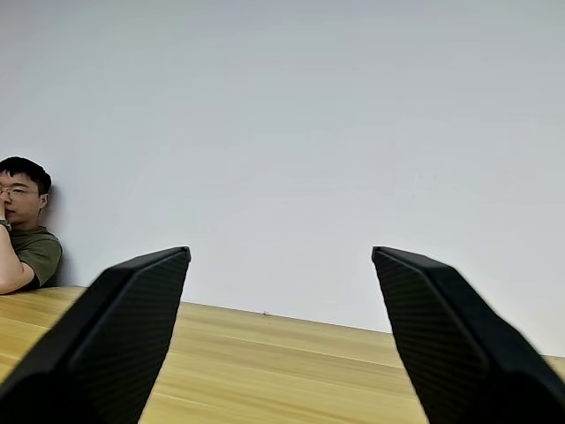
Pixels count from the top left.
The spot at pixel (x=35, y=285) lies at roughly 80 centimetres from the camera.
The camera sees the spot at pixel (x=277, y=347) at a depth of 50 centimetres.
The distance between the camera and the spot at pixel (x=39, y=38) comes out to 96 centimetres.
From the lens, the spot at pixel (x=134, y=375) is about 7 centimetres away.
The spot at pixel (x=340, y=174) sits 70 centimetres from the camera.
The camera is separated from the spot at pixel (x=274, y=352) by 48 centimetres.
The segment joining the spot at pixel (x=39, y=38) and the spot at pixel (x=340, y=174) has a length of 122 centimetres.
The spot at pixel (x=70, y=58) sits 93 centimetres from the camera.
